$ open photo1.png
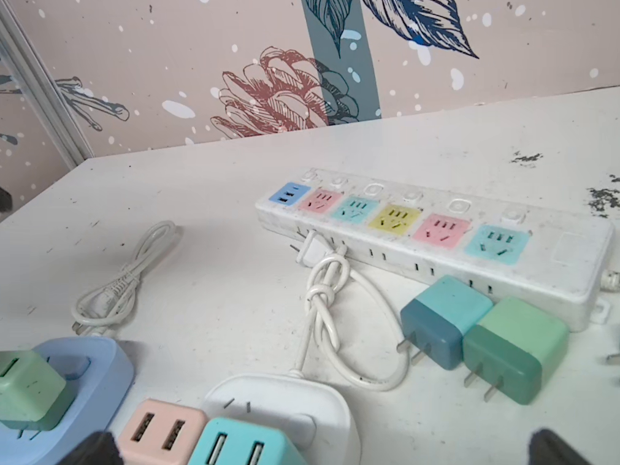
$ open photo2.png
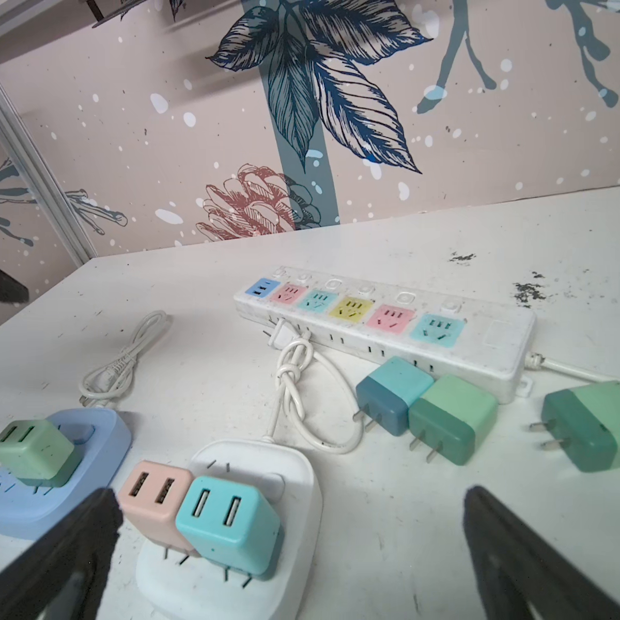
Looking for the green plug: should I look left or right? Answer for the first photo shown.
left
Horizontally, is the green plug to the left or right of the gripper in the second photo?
left
